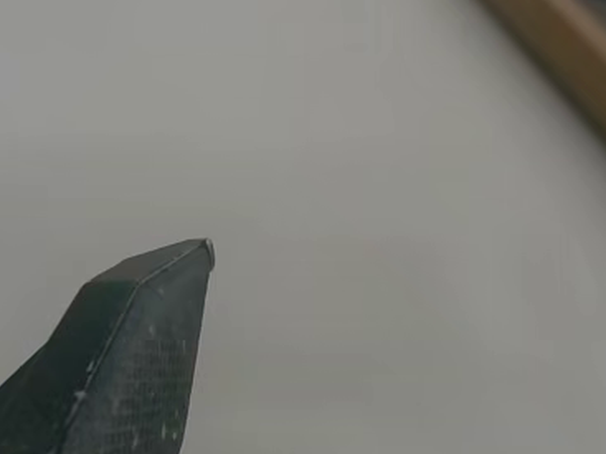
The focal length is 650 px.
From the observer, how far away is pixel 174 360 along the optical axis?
0.083 m

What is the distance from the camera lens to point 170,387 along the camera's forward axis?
3.23 inches

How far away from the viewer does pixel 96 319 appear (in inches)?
2.76

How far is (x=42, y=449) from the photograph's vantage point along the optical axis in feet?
0.190

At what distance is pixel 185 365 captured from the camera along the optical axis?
88 mm

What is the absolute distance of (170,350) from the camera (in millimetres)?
83
